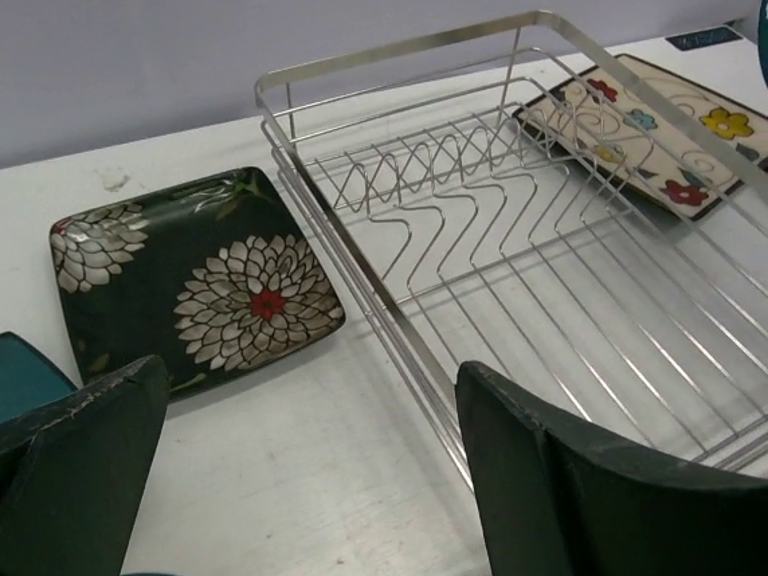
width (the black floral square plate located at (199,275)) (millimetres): 196
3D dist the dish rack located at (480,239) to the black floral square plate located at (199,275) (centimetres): 25.2
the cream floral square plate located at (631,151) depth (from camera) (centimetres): 53.9
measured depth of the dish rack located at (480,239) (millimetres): 483
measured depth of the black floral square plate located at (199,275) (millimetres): 434
